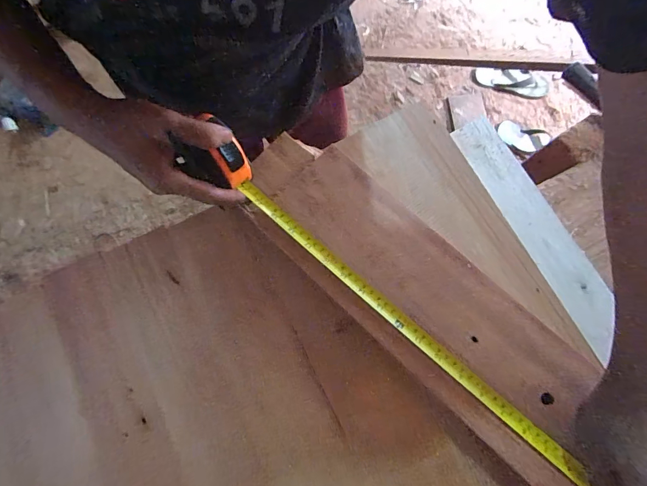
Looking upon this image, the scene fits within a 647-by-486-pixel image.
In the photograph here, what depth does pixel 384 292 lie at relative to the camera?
0.388 metres

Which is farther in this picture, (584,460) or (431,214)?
(431,214)

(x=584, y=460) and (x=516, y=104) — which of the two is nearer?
(x=584, y=460)

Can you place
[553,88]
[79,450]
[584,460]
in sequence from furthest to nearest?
[553,88] → [79,450] → [584,460]

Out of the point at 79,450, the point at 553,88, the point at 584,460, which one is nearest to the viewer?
the point at 584,460

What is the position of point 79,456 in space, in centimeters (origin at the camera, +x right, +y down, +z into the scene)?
(-26.3, 23.0, 39.1)

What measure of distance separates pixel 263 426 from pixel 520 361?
0.281 meters

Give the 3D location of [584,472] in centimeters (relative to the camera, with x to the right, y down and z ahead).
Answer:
(24.5, 21.5, 33.9)

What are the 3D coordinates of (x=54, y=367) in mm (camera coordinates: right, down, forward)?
(-313, 145, 419)

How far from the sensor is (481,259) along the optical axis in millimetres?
426

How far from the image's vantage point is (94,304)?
0.427 meters

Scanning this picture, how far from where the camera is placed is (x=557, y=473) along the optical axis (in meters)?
0.344

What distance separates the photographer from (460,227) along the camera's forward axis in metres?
0.435

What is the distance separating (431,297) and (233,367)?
23.6 cm

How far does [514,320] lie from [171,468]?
397mm

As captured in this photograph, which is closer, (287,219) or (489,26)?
(287,219)

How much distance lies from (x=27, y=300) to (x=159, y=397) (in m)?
1.087

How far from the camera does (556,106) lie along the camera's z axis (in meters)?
1.244

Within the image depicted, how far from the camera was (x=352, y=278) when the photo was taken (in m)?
0.386

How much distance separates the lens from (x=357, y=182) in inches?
16.26

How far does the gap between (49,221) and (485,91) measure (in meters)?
1.605

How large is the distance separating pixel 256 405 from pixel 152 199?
103.8 cm

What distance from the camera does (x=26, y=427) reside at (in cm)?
40.2
